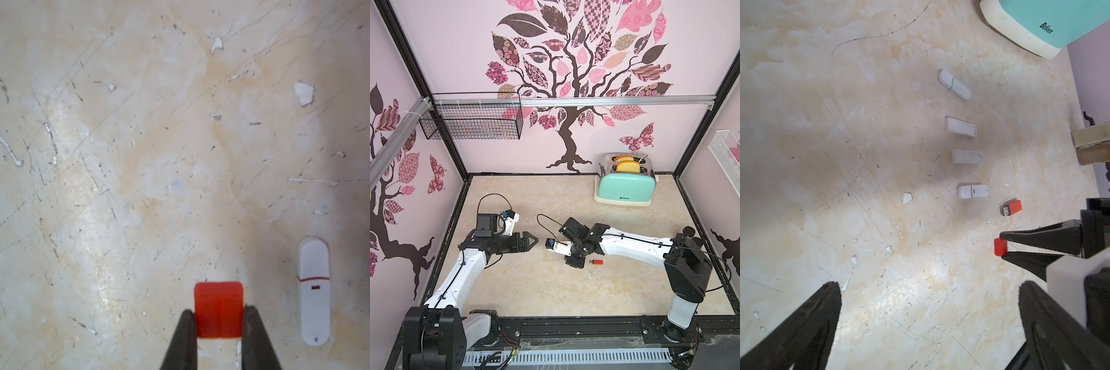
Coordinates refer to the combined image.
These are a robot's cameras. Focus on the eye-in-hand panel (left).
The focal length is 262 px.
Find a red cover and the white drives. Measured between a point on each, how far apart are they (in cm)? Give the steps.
Red cover: pixel (218, 300), depth ≈ 9.0 cm
White drives: pixel (314, 291), depth ≈ 15.3 cm
Offset in the image plane ≈ 6.2 cm
Depth offset = 15.3 − 9.0 = 6.3 cm
Straight-line distance = √(offset in the image plane² + depth offset²) = √(6.2² + 6.3²) = 8.8 cm
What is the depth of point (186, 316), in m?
0.091
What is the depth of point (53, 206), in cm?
14.6
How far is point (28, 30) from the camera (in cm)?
13.8
